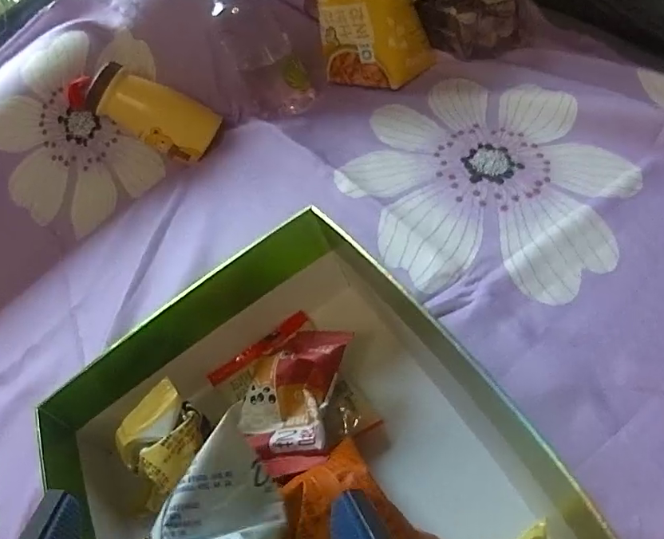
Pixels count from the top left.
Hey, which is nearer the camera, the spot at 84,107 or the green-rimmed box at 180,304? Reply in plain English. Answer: The green-rimmed box at 180,304 is closest.
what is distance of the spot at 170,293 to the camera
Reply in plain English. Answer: Maybe 36.4 cm.
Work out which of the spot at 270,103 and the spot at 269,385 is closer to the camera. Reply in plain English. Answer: Pretty sure it's the spot at 269,385.
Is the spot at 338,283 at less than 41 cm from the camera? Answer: Yep
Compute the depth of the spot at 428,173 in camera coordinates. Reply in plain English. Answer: Estimated at 37.3 cm.
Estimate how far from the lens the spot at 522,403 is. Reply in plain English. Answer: Its depth is about 23.6 cm.
